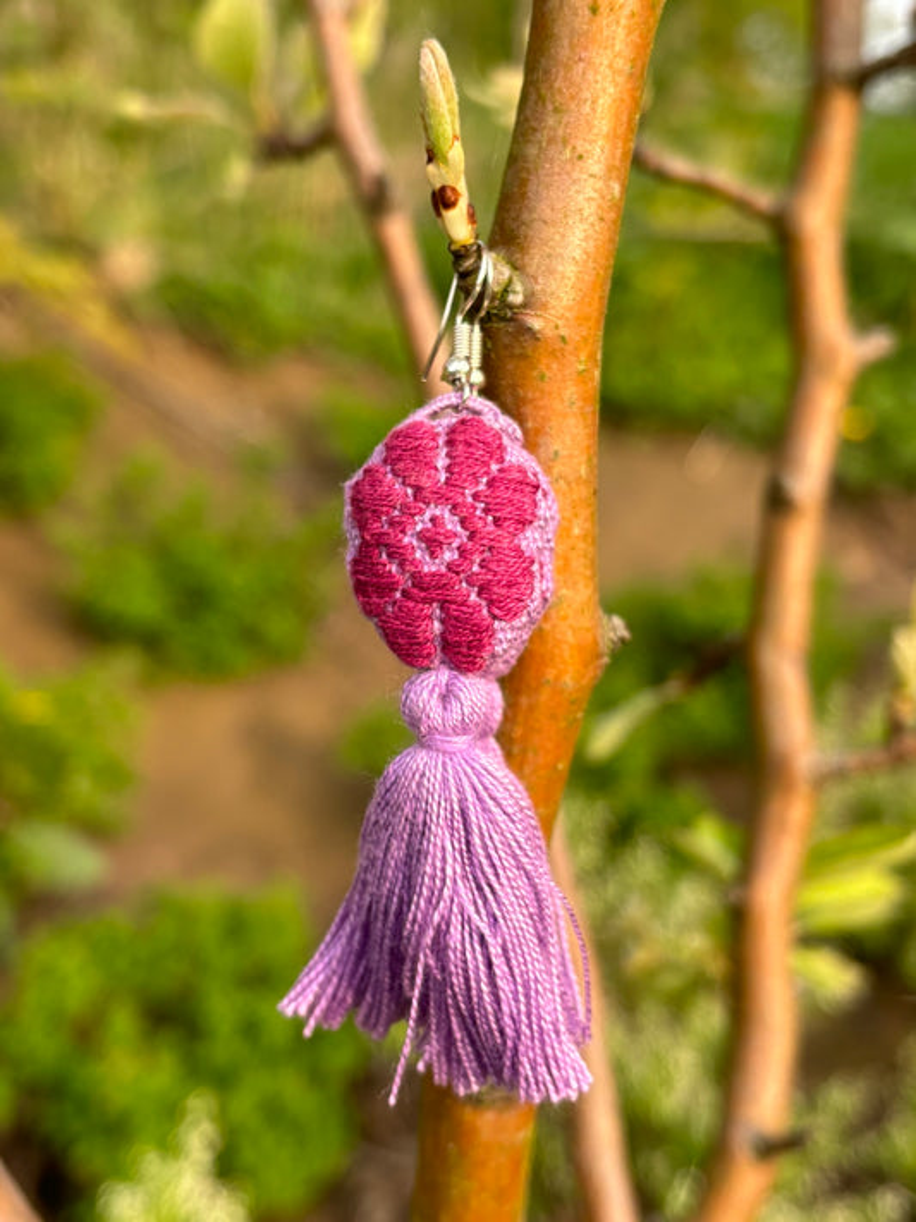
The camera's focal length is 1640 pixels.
Q: How wide do my fingers need to spread to hold the pink embroidery seen at 451,542?
A: 1.8 cm
Q: Give an estimate of the overall length of the earring seen at 452,791.
A: 7.3 cm
Q: How long is the tassel threads seen at 456,915, measured along its longest visible side?
A: 3.8 cm
Q: Any idea how far the tassel threads seen at 456,915 is from the earring seen at 452,791?
A: 1.1 cm
Q: What depth would a depth sensor at the camera report for the pink embroidery seen at 451,542?
A: 14.6 cm
